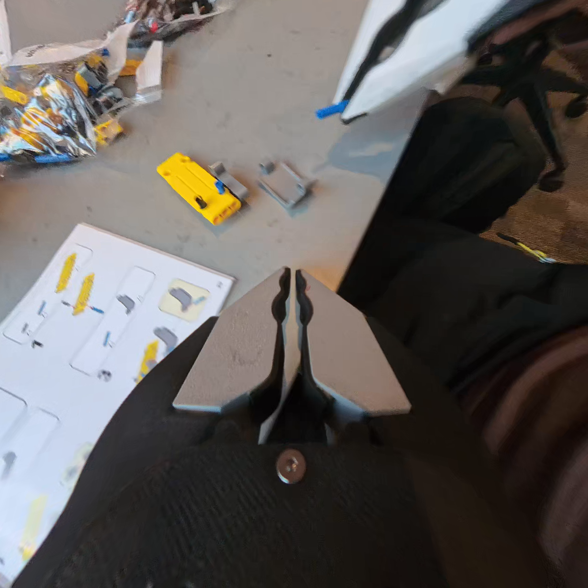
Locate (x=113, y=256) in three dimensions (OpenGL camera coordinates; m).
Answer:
(-0.125, 0.026, -0.171)

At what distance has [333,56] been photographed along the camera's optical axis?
0.22 m

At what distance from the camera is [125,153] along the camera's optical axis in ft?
0.65

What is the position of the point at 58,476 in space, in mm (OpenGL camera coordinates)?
(-122, -95, -128)

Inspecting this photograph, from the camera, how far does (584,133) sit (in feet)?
3.20

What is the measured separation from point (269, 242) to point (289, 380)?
0.09 meters

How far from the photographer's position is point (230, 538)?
0.04 metres

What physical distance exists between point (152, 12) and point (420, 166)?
0.57 metres

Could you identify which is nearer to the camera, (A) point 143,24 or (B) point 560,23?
(B) point 560,23

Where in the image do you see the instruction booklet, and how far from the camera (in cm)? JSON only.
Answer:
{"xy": [79, 334], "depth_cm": 15.5}

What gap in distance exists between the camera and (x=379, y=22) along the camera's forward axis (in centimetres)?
12.9

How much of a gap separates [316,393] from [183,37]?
33.3cm

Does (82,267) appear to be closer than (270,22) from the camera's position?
Yes

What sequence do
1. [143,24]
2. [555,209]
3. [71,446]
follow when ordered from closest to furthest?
[71,446] → [143,24] → [555,209]

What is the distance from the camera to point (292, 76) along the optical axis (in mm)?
213

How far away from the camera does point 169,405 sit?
6.5 centimetres

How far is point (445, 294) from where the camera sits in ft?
0.82

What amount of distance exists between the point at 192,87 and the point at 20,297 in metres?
0.21
